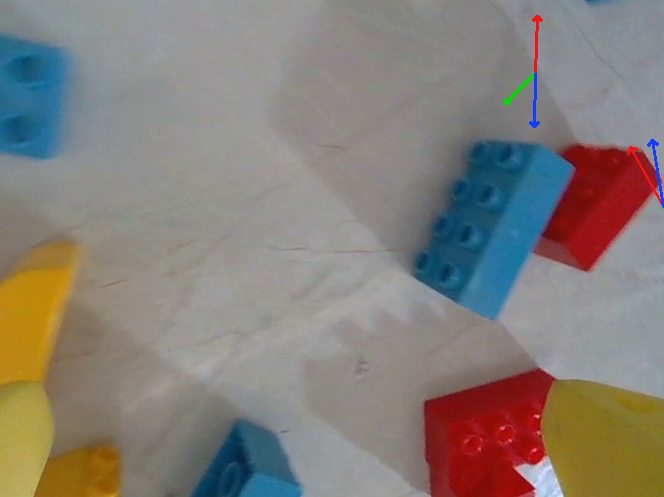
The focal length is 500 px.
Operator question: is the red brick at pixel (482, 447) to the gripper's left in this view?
no
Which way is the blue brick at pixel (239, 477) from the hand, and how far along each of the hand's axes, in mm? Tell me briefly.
It's 20 mm left, 87 mm down and 50 mm forward.
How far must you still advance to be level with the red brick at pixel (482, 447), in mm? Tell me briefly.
76 mm from the fingertips.
